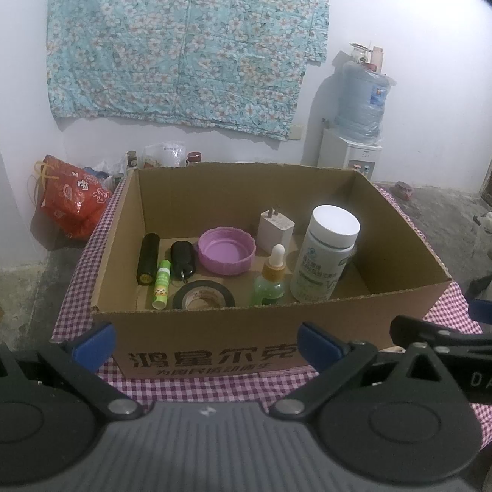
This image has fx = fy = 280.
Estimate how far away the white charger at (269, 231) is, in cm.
44.3
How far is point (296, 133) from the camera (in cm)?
145.4
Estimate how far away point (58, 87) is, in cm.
118.9
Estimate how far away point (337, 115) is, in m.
1.29
